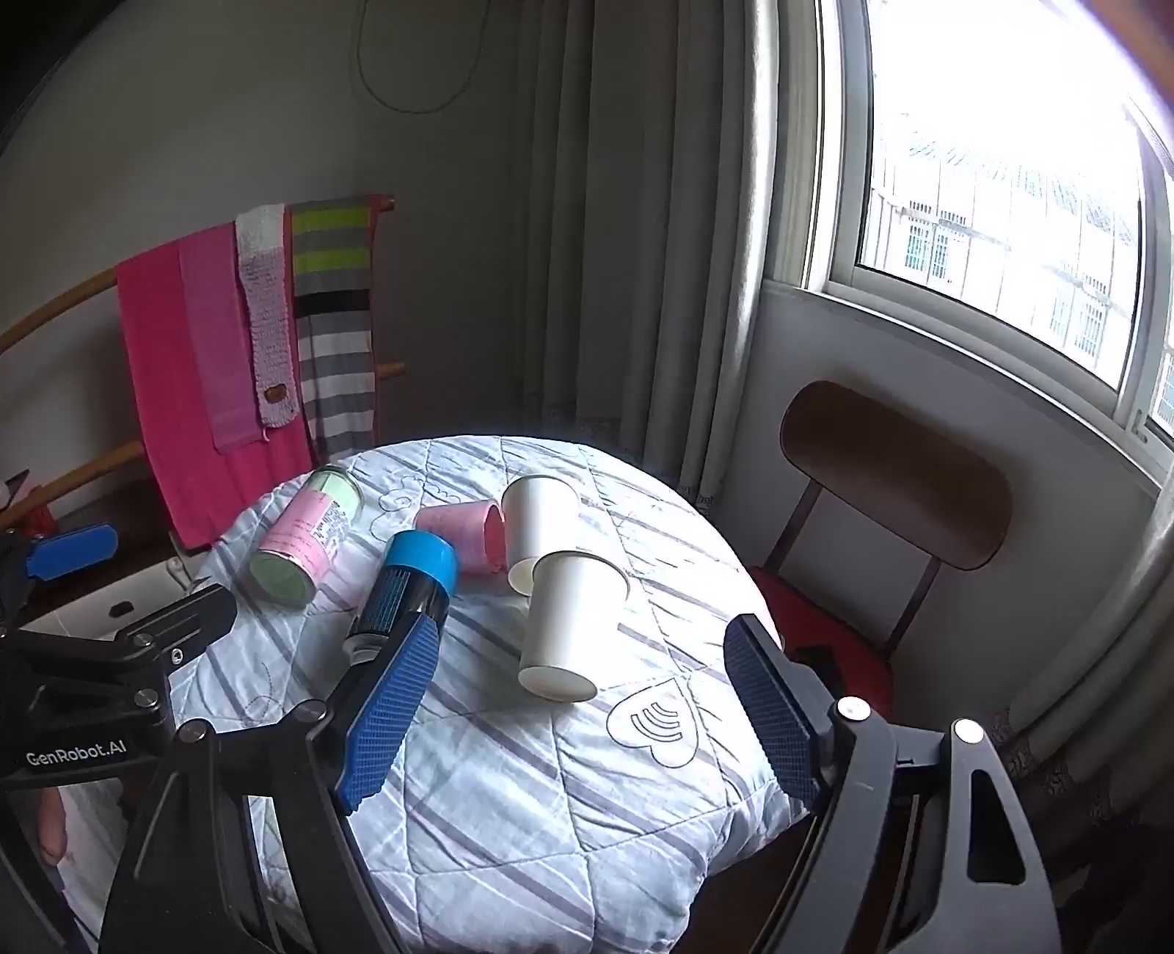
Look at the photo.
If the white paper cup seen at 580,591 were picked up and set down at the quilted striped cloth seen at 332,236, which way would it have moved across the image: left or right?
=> left
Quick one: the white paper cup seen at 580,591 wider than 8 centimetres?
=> nope
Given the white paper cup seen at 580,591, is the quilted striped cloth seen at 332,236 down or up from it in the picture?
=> up
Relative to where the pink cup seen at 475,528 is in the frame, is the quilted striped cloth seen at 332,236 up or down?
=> up
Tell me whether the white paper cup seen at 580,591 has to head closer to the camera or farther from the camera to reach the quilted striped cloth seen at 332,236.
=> farther
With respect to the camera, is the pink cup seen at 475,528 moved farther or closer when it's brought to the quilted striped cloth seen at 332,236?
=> farther
